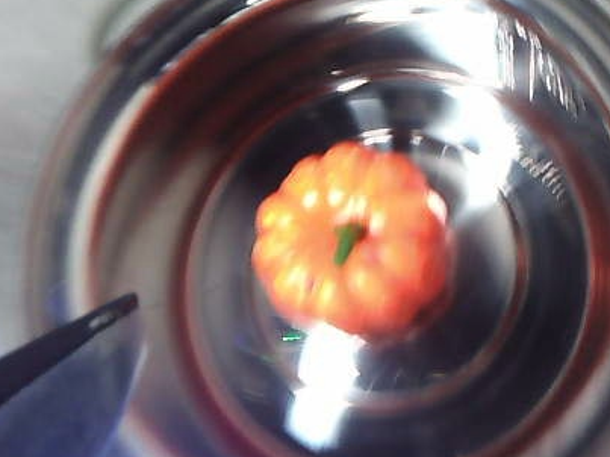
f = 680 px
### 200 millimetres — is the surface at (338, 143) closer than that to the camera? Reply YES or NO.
NO

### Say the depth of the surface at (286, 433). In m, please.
Roughly 0.312 metres

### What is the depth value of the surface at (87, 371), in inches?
Roughly 4.1 inches

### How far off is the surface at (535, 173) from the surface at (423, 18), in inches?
Roughly 3.4 inches

